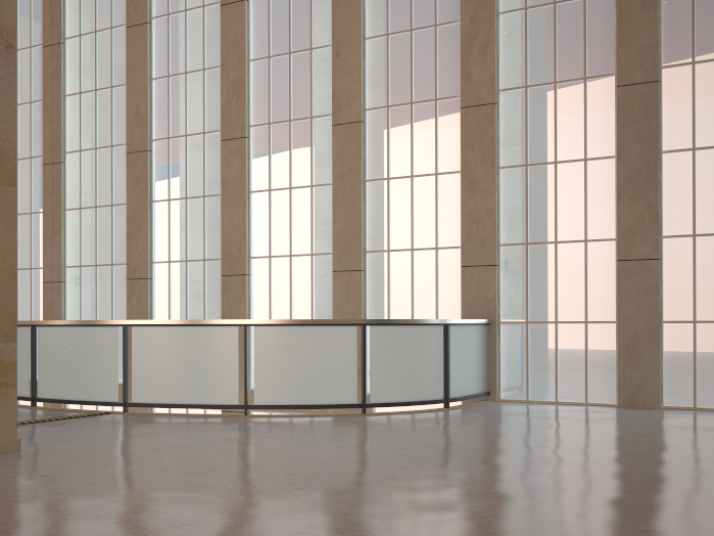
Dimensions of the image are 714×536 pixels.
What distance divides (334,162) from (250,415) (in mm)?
7801

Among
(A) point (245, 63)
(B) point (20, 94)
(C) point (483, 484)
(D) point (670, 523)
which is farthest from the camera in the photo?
(B) point (20, 94)

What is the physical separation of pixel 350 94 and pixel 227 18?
4362 mm

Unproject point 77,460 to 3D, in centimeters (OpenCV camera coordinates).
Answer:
(-345, 237, 1085)

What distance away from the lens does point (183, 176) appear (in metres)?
24.2

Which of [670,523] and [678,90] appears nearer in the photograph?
[670,523]

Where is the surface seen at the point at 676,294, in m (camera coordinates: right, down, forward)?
(6.26, 0.53, 18.23)

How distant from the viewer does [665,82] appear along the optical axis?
60.9ft

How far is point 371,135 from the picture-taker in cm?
2159

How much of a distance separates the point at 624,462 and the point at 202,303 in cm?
1467

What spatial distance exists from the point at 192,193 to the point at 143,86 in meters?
3.44

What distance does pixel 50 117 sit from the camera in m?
26.5

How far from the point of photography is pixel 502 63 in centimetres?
2018

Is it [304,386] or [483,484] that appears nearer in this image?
[483,484]

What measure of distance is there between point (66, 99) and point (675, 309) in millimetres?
17842

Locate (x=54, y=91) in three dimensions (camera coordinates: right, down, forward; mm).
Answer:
(-8915, -5197, 26449)

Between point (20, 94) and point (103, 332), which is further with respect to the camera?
point (20, 94)

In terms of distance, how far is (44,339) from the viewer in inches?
697

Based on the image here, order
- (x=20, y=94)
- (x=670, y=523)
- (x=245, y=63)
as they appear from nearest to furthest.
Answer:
(x=670, y=523) → (x=245, y=63) → (x=20, y=94)

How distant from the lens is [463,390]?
60.4ft

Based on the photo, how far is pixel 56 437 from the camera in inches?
517

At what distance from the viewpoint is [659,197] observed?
60.2 ft

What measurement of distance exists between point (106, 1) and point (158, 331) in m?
13.2
